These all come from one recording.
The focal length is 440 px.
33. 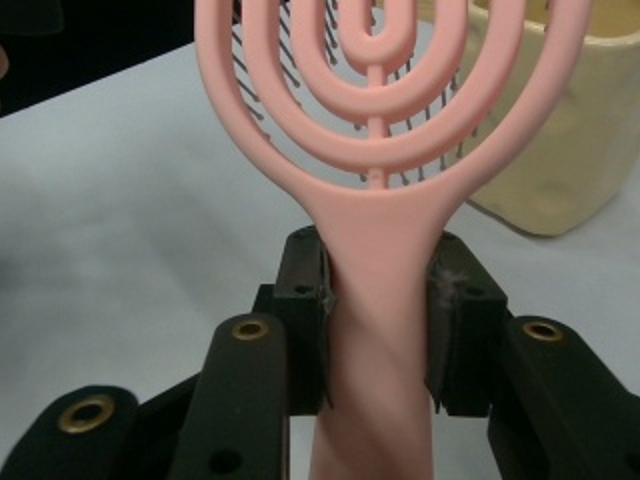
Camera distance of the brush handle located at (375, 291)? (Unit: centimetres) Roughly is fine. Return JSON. {"result_cm": 7}
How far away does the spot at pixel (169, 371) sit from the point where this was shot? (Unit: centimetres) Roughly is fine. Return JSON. {"result_cm": 22}
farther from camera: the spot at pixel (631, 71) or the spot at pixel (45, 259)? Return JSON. {"result": "spot at pixel (45, 259)"}
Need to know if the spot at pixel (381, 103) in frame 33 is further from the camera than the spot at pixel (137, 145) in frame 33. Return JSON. {"result": false}
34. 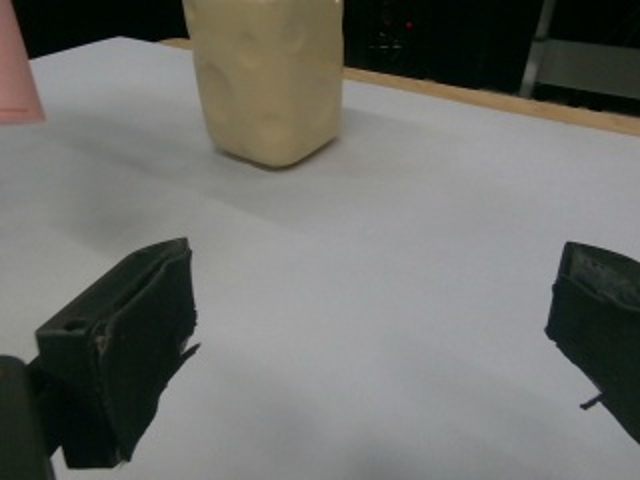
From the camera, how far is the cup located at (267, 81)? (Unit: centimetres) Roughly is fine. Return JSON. {"result_cm": 26}
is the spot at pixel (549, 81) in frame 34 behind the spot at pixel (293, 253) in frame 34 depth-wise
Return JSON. {"result": true}
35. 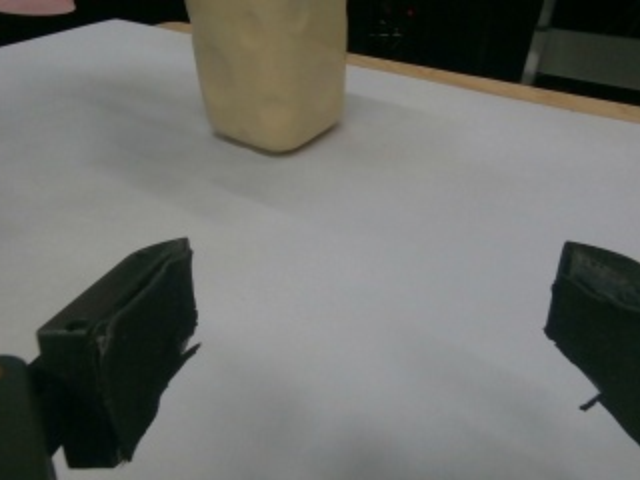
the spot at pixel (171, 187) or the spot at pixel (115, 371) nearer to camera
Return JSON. {"result": "spot at pixel (115, 371)"}
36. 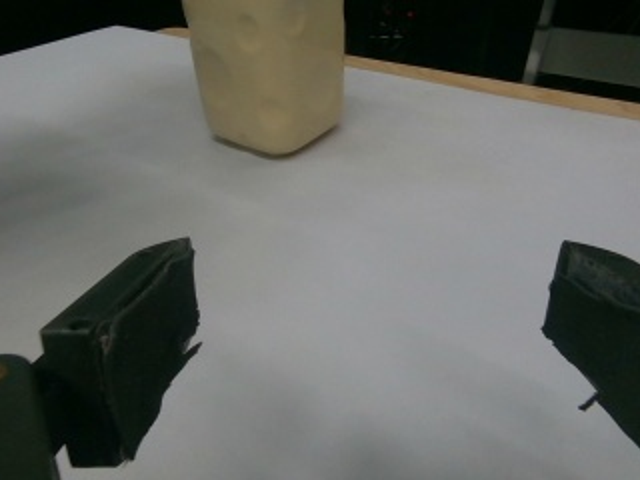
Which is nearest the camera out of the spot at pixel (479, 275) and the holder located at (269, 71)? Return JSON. {"result": "spot at pixel (479, 275)"}
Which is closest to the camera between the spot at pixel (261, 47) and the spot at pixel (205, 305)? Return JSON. {"result": "spot at pixel (205, 305)"}
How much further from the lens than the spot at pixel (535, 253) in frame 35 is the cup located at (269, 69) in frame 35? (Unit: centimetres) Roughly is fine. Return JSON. {"result_cm": 4}
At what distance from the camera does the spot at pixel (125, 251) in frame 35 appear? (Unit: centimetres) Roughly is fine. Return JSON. {"result_cm": 23}
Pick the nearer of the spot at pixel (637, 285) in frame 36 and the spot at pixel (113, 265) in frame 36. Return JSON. {"result": "spot at pixel (637, 285) in frame 36"}
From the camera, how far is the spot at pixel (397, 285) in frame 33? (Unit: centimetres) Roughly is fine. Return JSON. {"result_cm": 7}
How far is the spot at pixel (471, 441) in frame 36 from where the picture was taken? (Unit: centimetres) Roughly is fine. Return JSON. {"result_cm": 14}
